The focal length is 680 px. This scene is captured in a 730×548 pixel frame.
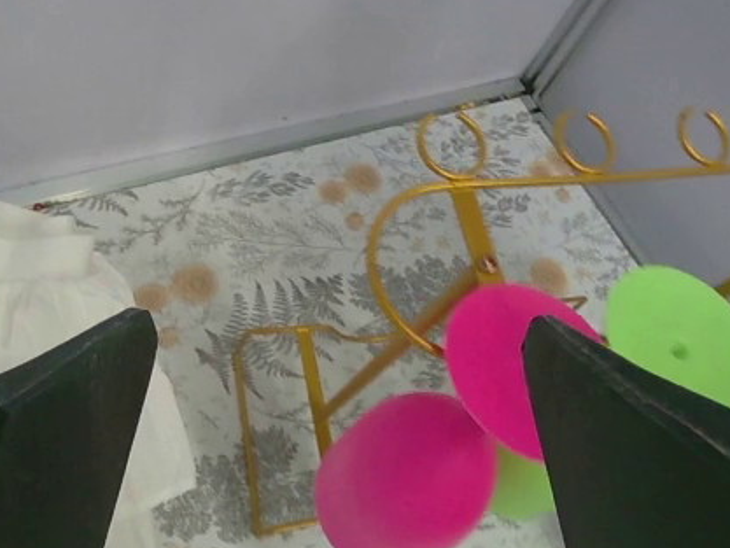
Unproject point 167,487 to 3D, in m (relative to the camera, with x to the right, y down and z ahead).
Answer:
(-0.146, 0.157, 0.503)

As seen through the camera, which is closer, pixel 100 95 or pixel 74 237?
pixel 74 237

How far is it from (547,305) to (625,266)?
52.5 cm

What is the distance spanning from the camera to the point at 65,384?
10.4cm

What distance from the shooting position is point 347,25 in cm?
63.6

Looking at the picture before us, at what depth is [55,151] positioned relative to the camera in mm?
596

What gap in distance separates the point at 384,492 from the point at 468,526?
0.045 m

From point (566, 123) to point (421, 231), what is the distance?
0.848ft

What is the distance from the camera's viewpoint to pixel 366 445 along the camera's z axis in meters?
0.335

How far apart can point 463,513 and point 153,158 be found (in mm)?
479

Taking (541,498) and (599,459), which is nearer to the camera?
(599,459)

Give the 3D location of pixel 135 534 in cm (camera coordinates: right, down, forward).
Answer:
(-16.2, 18.4, 48.2)

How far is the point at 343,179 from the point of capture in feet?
2.322

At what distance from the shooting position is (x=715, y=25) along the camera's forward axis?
2.236 feet

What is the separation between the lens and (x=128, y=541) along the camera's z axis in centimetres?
47.7

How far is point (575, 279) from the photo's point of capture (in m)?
0.734

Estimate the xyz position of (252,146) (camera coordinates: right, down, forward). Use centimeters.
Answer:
(-11.7, -13.3, 70.0)

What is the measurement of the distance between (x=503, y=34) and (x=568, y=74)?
12.4 centimetres

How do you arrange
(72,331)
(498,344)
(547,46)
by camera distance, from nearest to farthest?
(498,344) < (72,331) < (547,46)

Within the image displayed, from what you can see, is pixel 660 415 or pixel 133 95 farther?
pixel 133 95

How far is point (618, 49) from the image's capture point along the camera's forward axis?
2.573 feet

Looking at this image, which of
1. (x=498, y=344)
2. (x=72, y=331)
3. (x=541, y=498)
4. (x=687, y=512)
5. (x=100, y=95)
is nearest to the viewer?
(x=687, y=512)

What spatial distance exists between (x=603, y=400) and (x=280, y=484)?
47.6 cm
